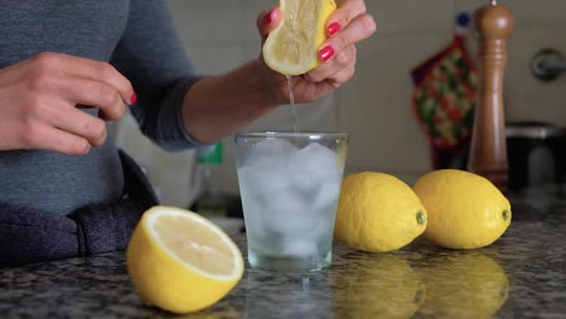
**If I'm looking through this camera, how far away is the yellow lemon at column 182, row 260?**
27.0 inches.

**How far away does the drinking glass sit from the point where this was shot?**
30.7 inches.

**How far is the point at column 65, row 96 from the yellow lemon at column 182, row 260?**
8.5 inches.

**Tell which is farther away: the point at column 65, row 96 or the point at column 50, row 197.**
The point at column 50, row 197.

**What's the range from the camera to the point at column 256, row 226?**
31.1 inches.

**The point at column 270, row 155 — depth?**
30.6 inches.

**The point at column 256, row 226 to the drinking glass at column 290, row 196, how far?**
1.3 inches.

